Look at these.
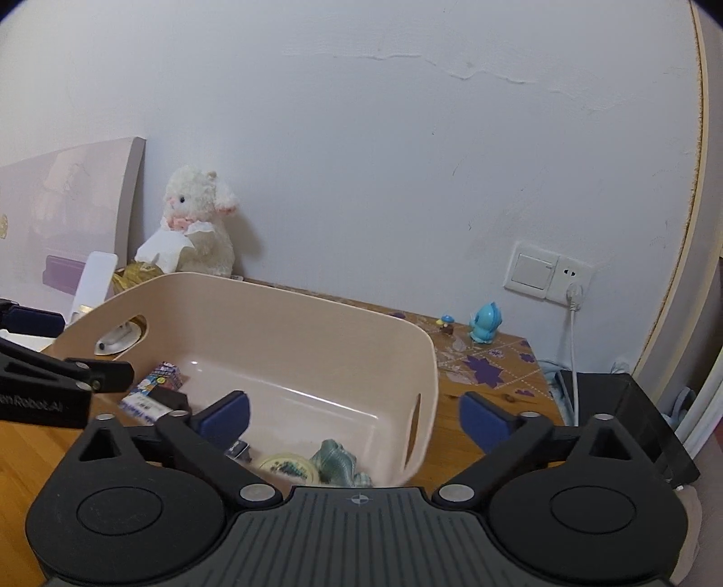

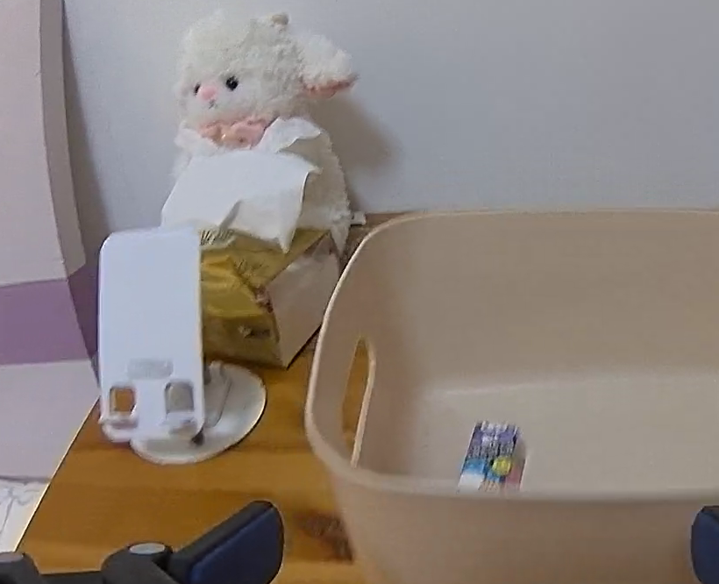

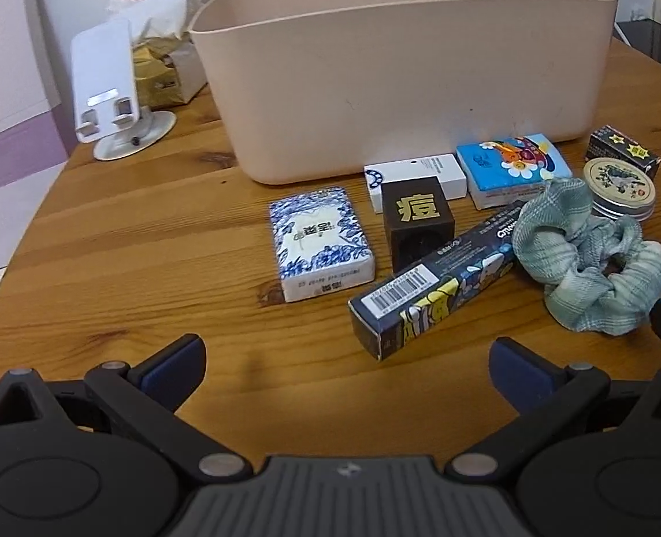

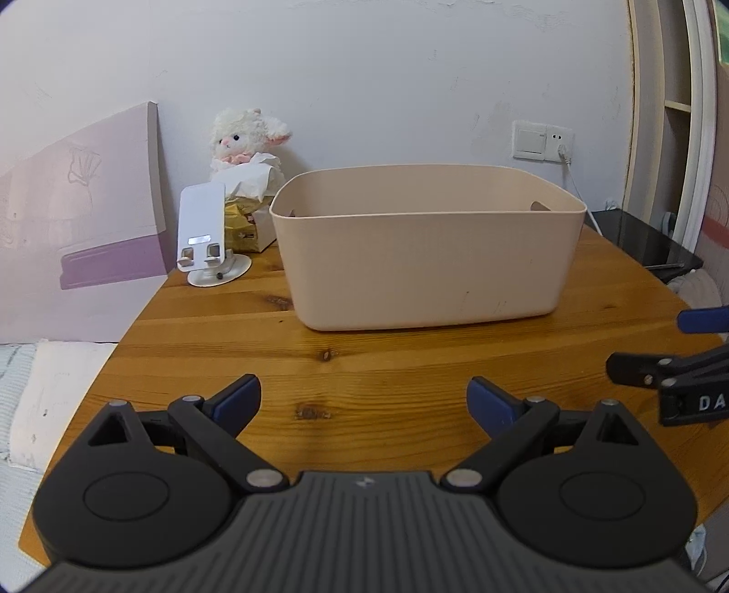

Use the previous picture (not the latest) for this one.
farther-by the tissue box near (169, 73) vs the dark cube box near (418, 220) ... 0.21 meters
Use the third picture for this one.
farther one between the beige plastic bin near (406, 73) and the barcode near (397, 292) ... The beige plastic bin
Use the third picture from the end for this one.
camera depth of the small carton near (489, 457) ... 0.32 meters
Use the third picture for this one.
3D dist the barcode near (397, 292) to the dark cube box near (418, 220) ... 0.04 meters
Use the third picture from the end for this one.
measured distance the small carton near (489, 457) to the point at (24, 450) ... 0.64 meters
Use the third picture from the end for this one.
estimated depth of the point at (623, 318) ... 0.36 meters
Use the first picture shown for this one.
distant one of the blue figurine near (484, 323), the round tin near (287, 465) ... The blue figurine
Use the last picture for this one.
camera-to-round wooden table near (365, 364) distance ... 0.28 meters
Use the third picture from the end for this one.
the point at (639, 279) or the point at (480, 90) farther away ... The point at (480, 90)
